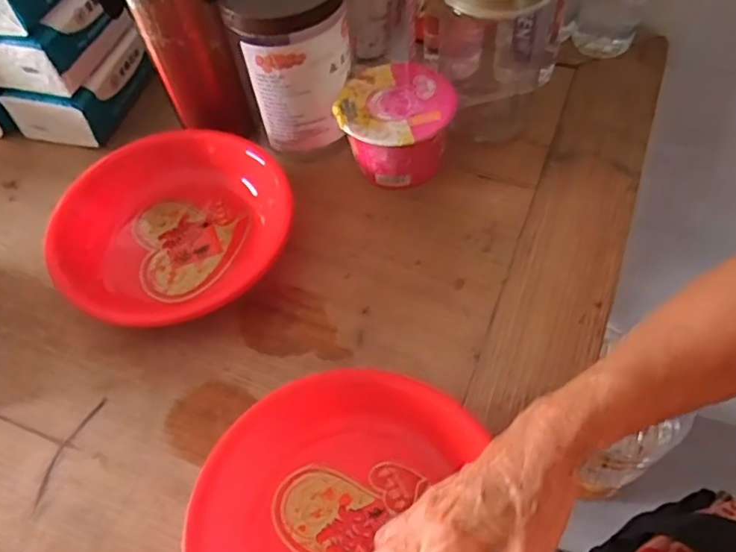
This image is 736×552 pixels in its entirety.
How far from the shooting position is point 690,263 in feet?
2.884

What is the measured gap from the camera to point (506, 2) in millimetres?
437

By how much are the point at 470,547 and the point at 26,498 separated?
30.8 cm

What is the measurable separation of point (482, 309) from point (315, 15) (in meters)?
0.259

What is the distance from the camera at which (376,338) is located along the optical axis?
459mm

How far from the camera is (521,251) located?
0.496 meters

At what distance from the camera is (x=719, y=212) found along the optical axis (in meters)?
0.812

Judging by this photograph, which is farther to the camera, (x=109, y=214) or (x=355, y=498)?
(x=109, y=214)

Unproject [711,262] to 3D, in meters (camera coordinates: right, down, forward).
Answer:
(0.497, -0.019, 0.857)

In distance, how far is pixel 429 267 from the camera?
0.490 metres

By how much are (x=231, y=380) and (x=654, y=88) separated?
0.481 metres

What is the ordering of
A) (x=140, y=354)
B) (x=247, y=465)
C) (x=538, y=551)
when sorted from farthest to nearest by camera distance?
(x=140, y=354)
(x=247, y=465)
(x=538, y=551)

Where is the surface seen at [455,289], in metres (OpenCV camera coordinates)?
(0.070, 0.011, 0.479)

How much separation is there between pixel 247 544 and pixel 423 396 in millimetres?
140

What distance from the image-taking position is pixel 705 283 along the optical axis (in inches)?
12.59

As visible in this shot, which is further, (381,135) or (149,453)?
(381,135)

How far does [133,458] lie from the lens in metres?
0.419

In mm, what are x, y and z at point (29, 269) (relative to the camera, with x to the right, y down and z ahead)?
(-287, -5, 513)

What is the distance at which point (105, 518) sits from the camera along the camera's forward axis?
397mm

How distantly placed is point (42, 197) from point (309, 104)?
26.7cm

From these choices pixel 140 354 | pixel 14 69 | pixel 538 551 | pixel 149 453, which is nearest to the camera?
pixel 538 551

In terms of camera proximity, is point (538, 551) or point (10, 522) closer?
point (538, 551)

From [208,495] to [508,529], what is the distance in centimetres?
17.2
